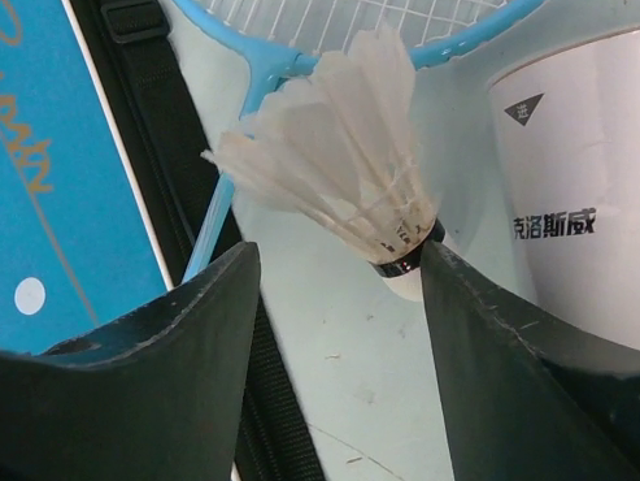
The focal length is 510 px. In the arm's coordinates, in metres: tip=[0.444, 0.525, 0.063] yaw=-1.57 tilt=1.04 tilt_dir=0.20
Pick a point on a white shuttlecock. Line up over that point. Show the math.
White shuttlecock: pixel (325, 154)
Going straight down, the gripper lands at: (372, 254)
Gap right in the image ≈ 0.004 m
Gap up in the image ≈ 0.025 m
Image right, in the arm's axes = (cos(yaw), sin(yaw)) = (cos(-1.57), sin(-1.57)) = (0.001, -1.000)
Image up, in the arm's axes = (-sin(yaw), cos(yaw)) = (1.000, 0.001)
Move = gap right × image right + gap up × image up = 0.004 × (0.001, -1.000) + 0.025 × (1.000, 0.001) = (0.025, -0.004) m
Target = tip + move = (0.444, 0.525) + (0.025, -0.004) = (0.469, 0.521) m
Length of the move = √(0.025² + (-0.004)²) = 0.025 m
Already lined up (within 0.02 m)? 0.025 ≥ 0.02, so no
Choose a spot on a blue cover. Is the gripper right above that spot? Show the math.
Blue cover: pixel (39, 251)
Going straight down, the gripper lands at: (372, 254)
Gap right in the image ≈ -0.143 m
Gap up in the image ≈ 0.002 m
Image right, in the arm's axes = (cos(yaw), sin(yaw)) = (cos(-1.57), sin(-1.57)) = (0.001, -1.000)
Image up, in the arm's axes = (-sin(yaw), cos(yaw)) = (1.000, 0.001)
Move = gap right × image right + gap up × image up = -0.143 × (0.001, -1.000) + 0.002 × (1.000, 0.001) = (0.002, 0.143) m
Target = tip + move = (0.444, 0.525) + (0.002, 0.143) = (0.446, 0.668) m
Length of the move = √(0.002² + 0.143²) = 0.143 m
Lined up (within 0.02 m)? 0.143 ≥ 0.02, so no
